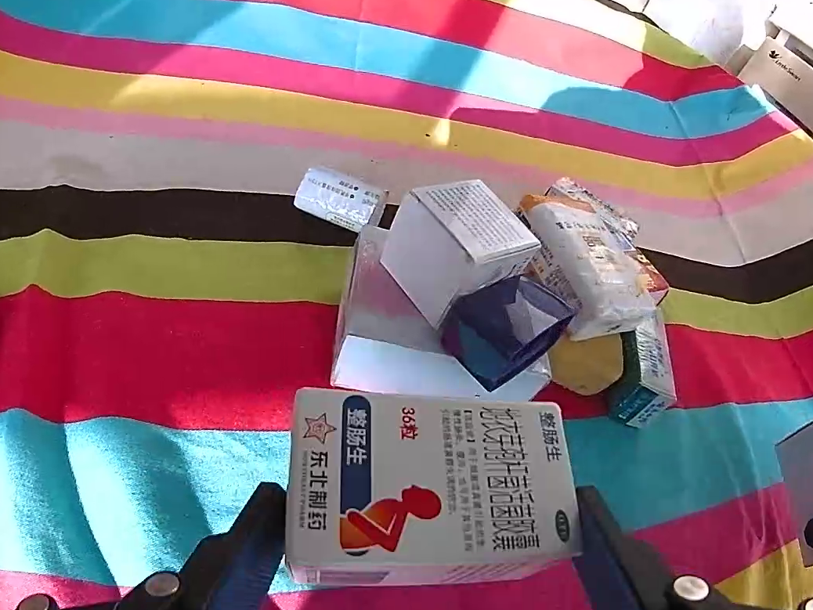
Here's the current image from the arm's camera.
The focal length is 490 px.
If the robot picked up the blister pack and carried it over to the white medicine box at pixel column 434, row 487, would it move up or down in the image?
Down

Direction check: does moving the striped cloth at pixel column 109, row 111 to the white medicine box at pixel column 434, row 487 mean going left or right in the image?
Right

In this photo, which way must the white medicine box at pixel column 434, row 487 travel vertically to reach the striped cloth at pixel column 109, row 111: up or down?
Up

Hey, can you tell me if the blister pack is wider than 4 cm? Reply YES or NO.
NO

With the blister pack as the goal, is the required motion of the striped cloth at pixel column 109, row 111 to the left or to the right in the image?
Right

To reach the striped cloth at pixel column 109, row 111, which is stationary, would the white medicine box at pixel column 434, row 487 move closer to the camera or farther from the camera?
Farther

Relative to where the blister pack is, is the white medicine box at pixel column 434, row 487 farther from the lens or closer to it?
Closer

